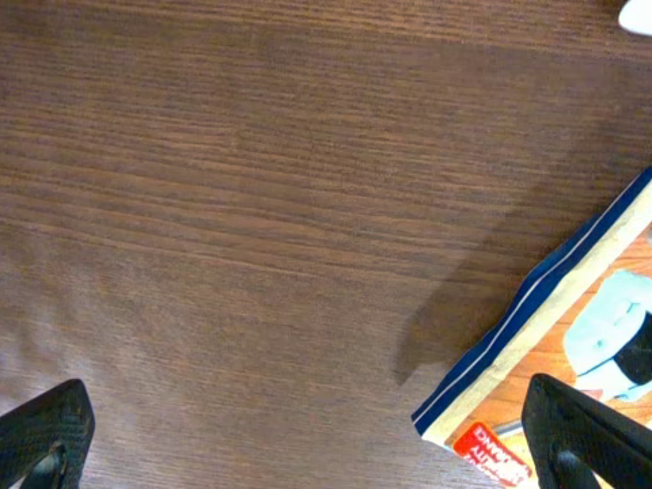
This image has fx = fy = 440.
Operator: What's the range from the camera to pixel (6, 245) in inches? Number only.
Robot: 8.2
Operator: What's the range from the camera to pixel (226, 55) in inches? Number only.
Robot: 7.3
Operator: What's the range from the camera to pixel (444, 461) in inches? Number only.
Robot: 8.4
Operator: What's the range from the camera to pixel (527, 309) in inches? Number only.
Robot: 6.9
